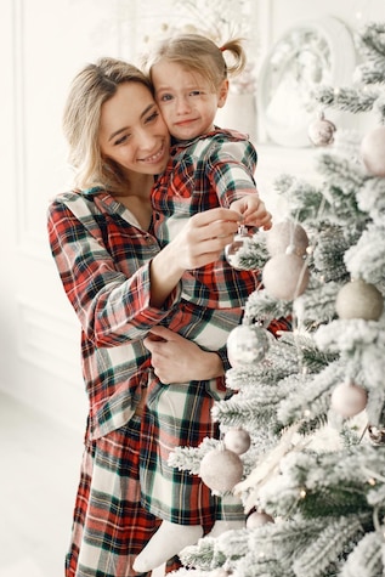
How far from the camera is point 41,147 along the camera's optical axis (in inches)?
153

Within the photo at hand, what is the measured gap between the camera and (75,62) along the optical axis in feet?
11.8

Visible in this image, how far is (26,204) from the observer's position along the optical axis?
159 inches

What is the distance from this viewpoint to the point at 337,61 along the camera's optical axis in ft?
8.09

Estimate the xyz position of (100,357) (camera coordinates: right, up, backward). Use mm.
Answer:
(-168, -126, -1529)

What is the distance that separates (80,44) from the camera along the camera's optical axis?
11.7 feet

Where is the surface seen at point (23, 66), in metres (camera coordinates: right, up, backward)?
(-0.80, 1.05, -3.94)

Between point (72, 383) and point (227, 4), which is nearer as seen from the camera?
point (227, 4)

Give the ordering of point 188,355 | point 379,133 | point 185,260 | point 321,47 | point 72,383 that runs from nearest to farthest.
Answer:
point 379,133 → point 185,260 → point 188,355 → point 321,47 → point 72,383

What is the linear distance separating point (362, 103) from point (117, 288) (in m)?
0.53

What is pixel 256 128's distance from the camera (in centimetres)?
280

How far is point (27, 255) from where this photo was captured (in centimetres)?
403

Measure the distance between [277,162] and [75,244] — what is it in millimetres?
1319

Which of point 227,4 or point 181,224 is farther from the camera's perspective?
point 227,4

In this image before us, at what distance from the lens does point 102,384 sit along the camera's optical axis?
1.52 metres

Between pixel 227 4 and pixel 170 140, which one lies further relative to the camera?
pixel 227 4

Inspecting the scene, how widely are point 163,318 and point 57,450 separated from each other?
2387 millimetres

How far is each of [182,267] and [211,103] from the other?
523 mm

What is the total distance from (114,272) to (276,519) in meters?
0.50

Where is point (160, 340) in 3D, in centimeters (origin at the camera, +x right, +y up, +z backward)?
(-6, -9, -148)

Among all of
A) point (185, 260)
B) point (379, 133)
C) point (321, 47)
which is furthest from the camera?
point (321, 47)

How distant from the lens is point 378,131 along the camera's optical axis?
848 millimetres

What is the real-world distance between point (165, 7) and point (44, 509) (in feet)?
6.19
